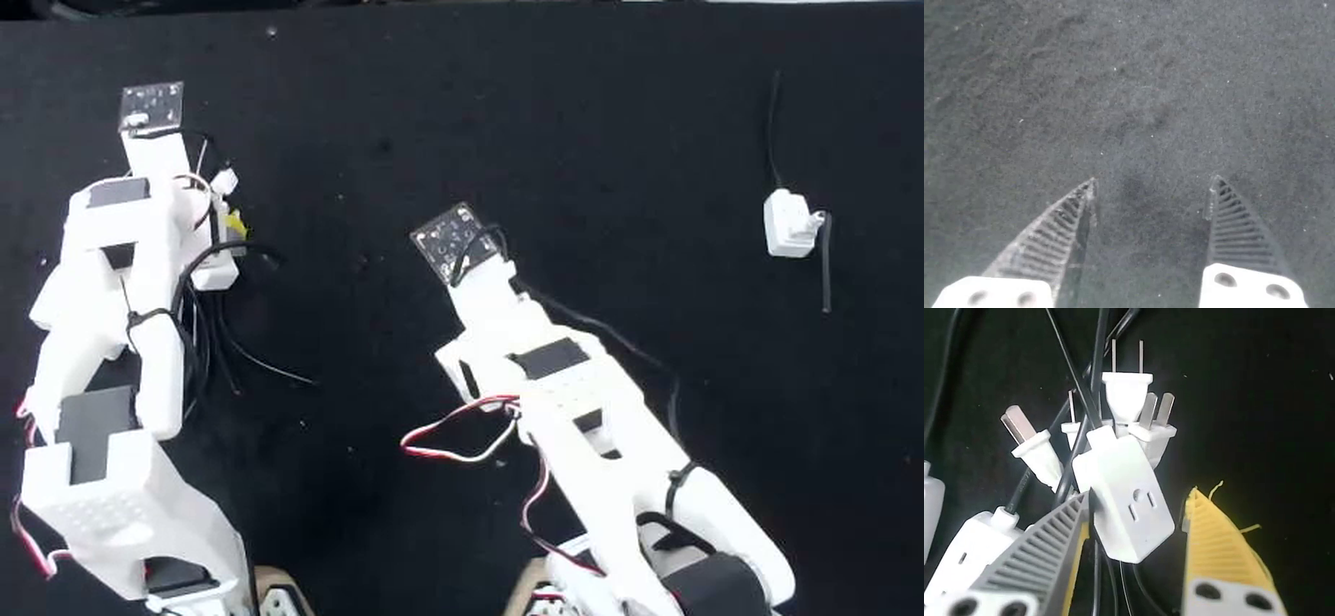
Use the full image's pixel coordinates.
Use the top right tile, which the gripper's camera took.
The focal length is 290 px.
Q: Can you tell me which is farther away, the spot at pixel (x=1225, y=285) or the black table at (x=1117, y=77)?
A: The black table at (x=1117, y=77).
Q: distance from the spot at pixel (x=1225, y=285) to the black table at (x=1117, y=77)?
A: 4.1 inches.
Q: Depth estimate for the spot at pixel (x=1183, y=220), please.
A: 5.8 inches.
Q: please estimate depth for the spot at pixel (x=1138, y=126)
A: 5.7 inches.
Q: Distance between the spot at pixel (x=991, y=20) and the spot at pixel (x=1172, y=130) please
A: 4.0 inches.
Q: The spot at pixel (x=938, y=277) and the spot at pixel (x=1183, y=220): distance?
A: 4.8 inches.
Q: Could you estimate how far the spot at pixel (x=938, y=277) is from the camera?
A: 5.4 inches.
